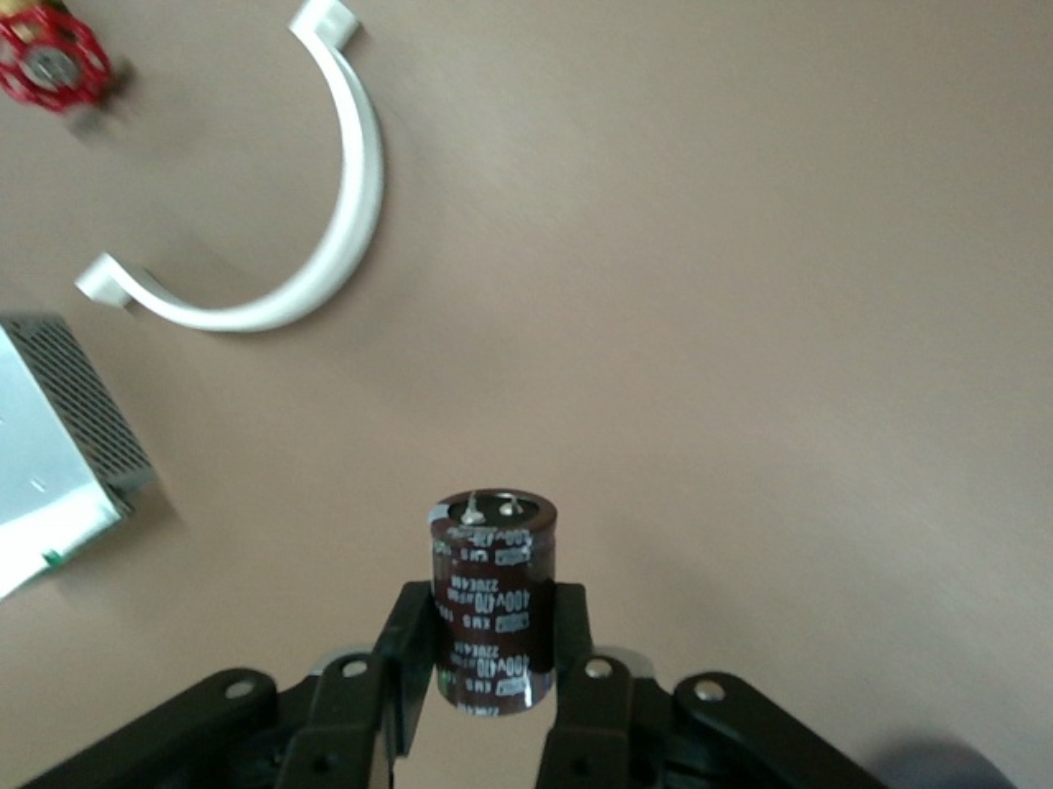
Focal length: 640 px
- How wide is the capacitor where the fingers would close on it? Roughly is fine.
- 3 cm
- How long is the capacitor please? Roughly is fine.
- 5 cm
